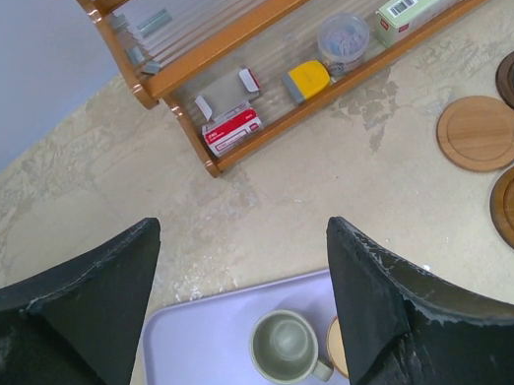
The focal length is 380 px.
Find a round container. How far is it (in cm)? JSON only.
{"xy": [343, 34], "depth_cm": 46.8}
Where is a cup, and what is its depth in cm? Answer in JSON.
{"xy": [284, 341], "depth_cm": 40.8}
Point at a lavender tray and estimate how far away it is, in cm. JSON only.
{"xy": [196, 341], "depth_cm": 43.2}
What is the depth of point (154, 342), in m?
0.44
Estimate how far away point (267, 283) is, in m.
0.44
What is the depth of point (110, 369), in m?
0.10
